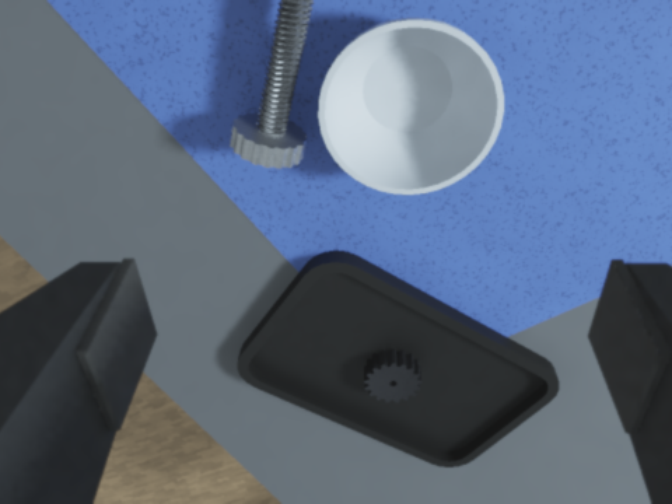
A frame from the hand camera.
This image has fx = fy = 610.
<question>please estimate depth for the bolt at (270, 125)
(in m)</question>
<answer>That's 0.305 m.</answer>
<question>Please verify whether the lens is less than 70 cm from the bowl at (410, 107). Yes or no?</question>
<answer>Yes.</answer>
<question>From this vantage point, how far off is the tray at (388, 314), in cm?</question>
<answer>Approximately 40.7 cm.</answer>
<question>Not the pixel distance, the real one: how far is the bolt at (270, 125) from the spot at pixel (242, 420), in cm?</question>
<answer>Straight line: 27.0 cm.</answer>
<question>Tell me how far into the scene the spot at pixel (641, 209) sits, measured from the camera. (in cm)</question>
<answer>Close to 35.4 cm.</answer>
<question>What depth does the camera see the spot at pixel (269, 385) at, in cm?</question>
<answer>Close to 44.0 cm.</answer>
